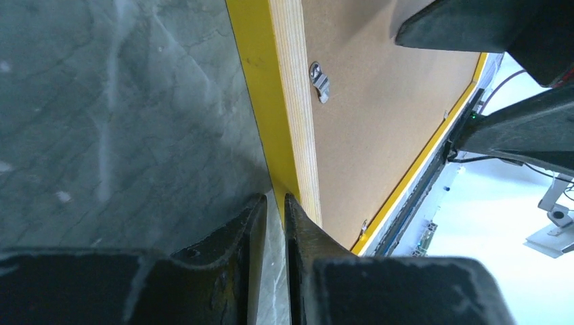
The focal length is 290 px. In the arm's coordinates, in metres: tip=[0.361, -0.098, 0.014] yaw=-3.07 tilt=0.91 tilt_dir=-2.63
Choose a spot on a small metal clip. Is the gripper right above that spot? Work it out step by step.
Small metal clip: pixel (319, 79)
Where the gripper would land: (265, 193)
Offset right in the image ≈ 0.029 m
Offset up in the image ≈ 0.055 m
Image right, in the arm's axes = (cos(yaw), sin(yaw)) = (cos(-3.07), sin(-3.07)) = (-0.997, -0.072)
Image up, in the arm's axes = (-sin(yaw), cos(yaw)) = (0.072, -0.997)
Move = offset right * image right + offset up * image up = 0.029 * (-0.997, -0.072) + 0.055 * (0.072, -0.997) = (-0.025, -0.057) m
New position = tip + move = (0.361, -0.098) + (-0.025, -0.057) = (0.336, -0.155) m
Distance to move = sqrt((-0.025)^2 + (-0.057)^2) = 0.062 m
Lined up (within 0.02 m)? 0.062 >= 0.02, so no
